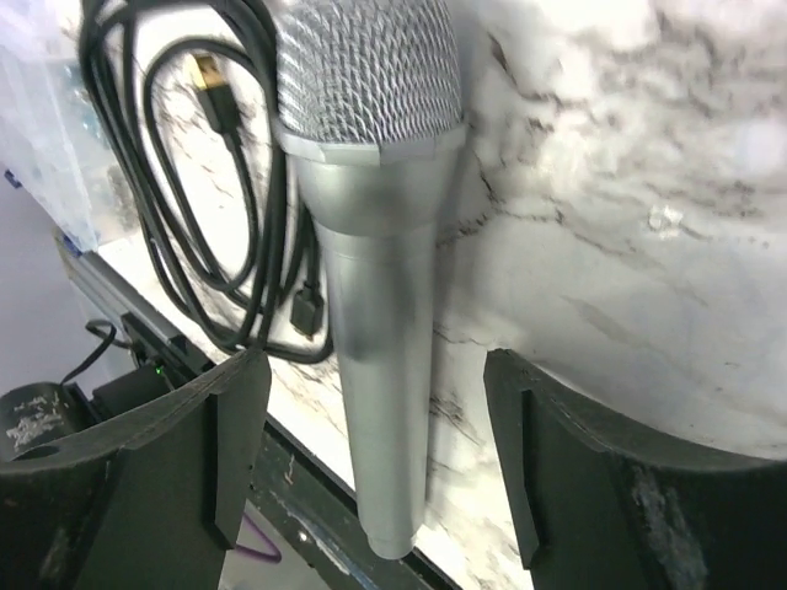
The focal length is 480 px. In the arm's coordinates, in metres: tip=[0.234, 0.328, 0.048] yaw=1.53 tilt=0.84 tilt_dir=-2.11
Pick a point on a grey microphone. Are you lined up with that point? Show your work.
Grey microphone: pixel (373, 132)
Going straight down, the gripper lands at: (395, 349)
Gap right in the image: about 0.006 m (measured parallel to the ground, though from here the point appears left of the landing spot)
Gap up in the image: about 0.069 m
Image right, in the arm's axes = (cos(yaw), sin(yaw)) = (cos(1.53), sin(1.53)) = (0.041, 0.999)
Image up, in the arm's axes = (-sin(yaw), cos(yaw)) = (-0.999, 0.041)
Move = gap right * image right + gap up * image up = 0.006 * (0.041, 0.999) + 0.069 * (-0.999, 0.041) = (-0.069, 0.009) m
Target = tip + move = (0.234, 0.328) + (-0.069, 0.009) = (0.165, 0.337) m
Distance to move = sqrt((-0.069)^2 + 0.009^2) = 0.070 m
Lined up (within 0.02 m)? 0.070 >= 0.02, so no
